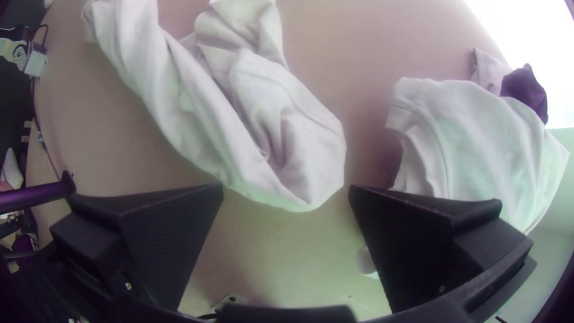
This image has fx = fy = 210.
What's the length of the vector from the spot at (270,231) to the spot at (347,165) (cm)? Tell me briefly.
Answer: About 10.6 cm apart.
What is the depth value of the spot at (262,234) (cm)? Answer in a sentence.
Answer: The spot at (262,234) sits about 19.8 cm away.
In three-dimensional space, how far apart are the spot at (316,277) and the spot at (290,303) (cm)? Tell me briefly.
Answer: Looks like 5.5 cm.
